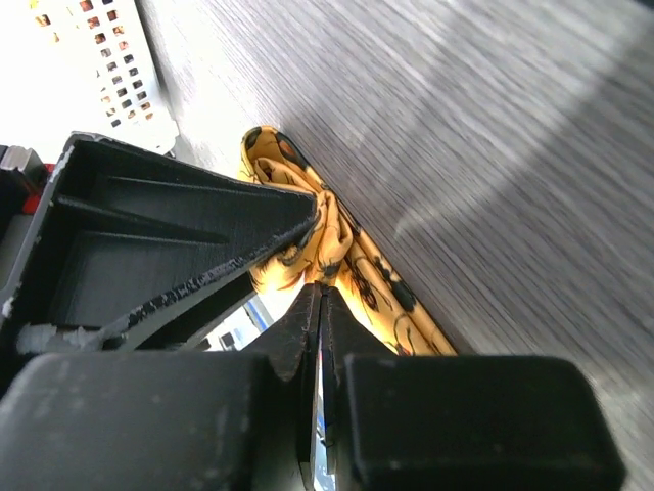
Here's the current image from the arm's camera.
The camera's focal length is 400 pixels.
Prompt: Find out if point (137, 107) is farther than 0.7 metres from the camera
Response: no

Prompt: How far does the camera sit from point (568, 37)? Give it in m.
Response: 0.060 metres

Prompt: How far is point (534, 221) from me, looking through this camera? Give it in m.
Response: 0.080 metres

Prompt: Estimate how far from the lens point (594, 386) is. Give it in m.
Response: 0.085 metres

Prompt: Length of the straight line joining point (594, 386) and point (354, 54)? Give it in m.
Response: 0.097 metres

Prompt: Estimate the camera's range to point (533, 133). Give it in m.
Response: 0.072 metres

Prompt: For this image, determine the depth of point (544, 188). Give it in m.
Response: 0.075 metres

